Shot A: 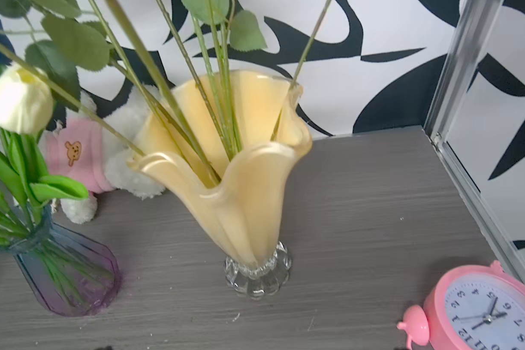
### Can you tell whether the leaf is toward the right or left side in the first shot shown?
left

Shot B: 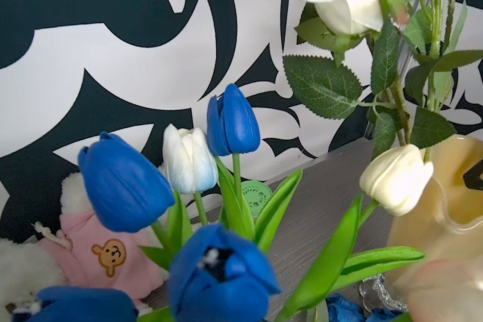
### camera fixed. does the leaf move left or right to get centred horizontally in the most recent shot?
left

